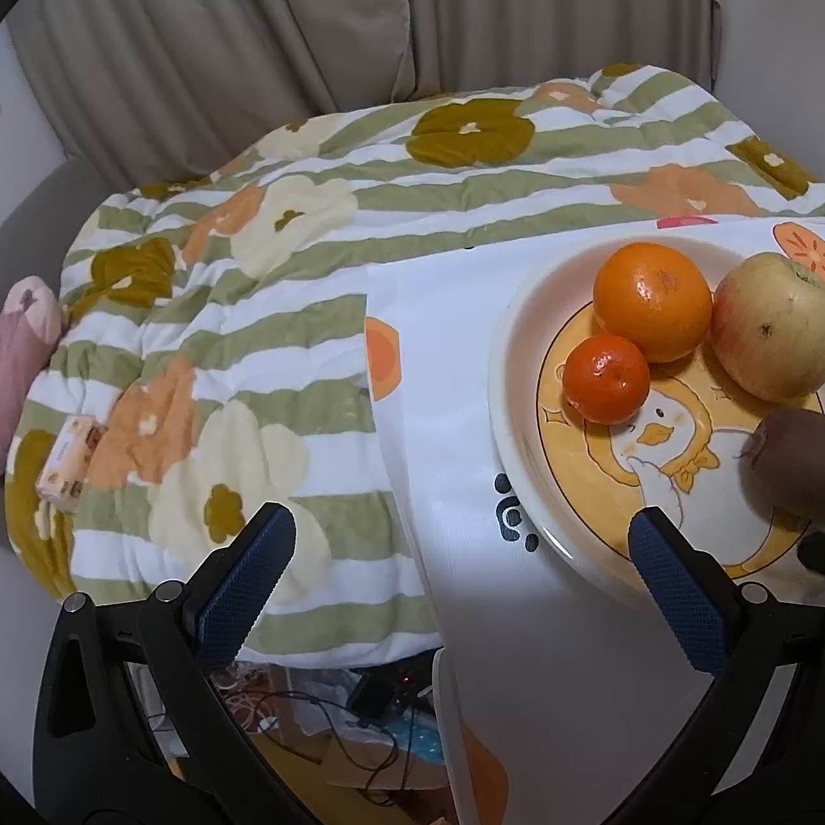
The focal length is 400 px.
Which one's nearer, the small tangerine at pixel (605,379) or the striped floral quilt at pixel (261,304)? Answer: The closer one is the small tangerine.
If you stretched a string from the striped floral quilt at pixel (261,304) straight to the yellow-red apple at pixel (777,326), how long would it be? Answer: I get 62.2 centimeters.
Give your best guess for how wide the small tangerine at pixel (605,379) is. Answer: My estimate is 3.5 centimeters.
